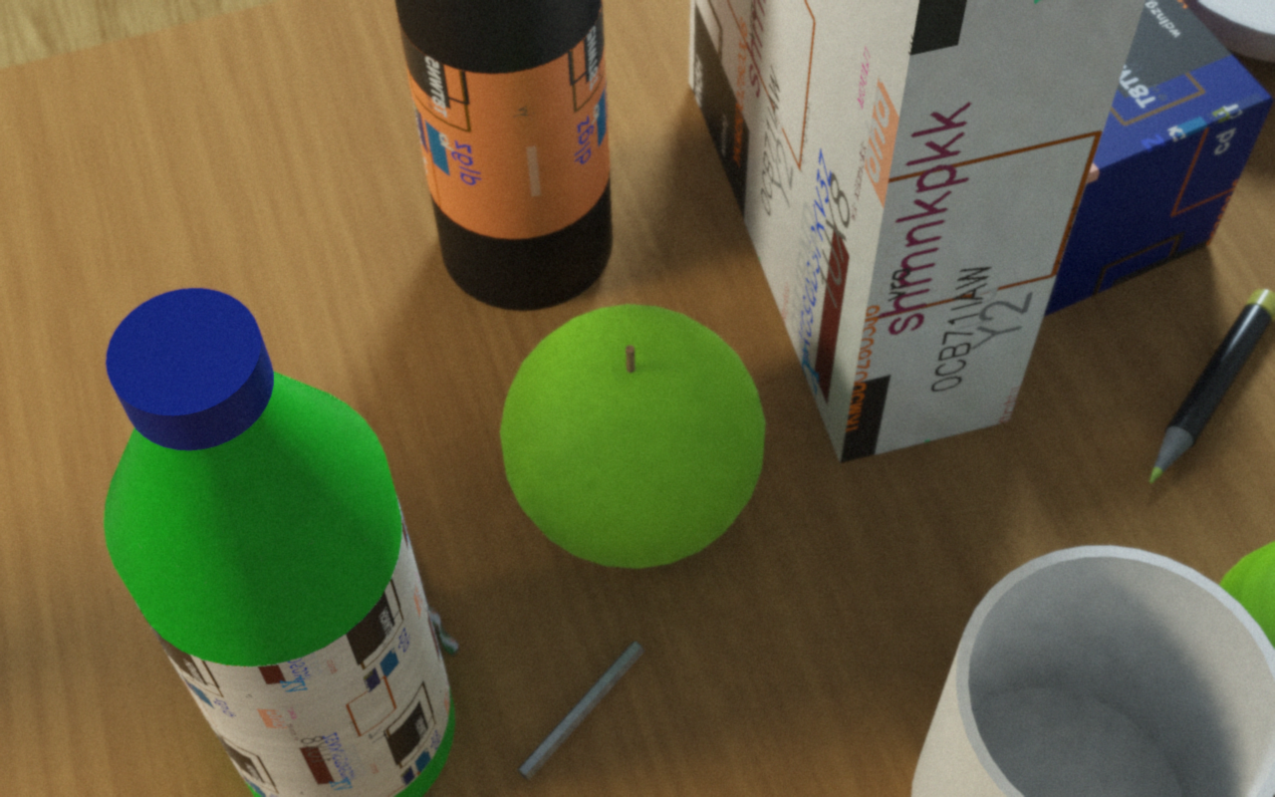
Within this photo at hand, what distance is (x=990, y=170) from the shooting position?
1.407 ft

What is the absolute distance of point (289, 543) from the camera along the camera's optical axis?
0.355m

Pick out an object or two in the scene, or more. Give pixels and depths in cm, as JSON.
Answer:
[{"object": "pen", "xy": [1216, 379], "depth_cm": 54.2}]

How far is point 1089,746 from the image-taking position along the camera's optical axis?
1.586 ft

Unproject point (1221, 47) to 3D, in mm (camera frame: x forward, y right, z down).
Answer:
(532, 184, -110)

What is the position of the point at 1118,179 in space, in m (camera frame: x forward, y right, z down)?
(0.516, 0.146, -0.067)

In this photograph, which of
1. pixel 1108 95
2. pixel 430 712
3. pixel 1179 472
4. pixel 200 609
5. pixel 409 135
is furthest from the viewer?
pixel 409 135

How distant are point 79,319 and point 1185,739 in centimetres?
37.7

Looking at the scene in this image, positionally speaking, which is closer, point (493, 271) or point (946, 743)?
point (946, 743)

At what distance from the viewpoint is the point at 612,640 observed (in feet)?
1.666

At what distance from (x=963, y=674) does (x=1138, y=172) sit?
7.52 inches

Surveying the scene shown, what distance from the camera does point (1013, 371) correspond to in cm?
51.9

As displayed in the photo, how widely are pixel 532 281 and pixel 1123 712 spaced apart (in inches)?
9.00

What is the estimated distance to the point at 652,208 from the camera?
596mm

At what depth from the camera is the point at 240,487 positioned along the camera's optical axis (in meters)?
0.344

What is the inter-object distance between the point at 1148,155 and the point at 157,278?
0.329m

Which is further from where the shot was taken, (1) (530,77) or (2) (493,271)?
(2) (493,271)

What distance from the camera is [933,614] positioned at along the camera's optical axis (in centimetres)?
51.1
